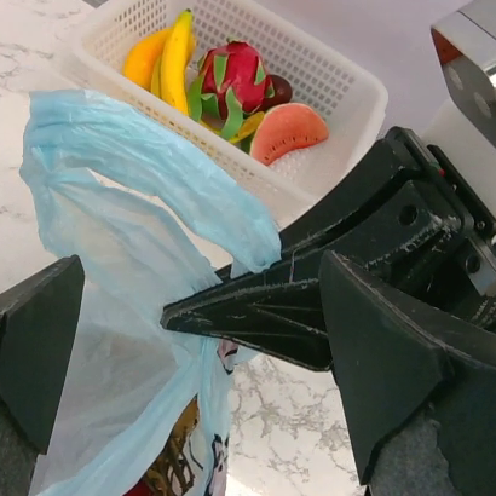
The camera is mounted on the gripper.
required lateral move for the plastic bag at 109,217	left
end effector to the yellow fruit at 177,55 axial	40 cm
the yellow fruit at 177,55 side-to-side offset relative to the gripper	left by 3 cm
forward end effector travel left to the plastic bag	3 cm
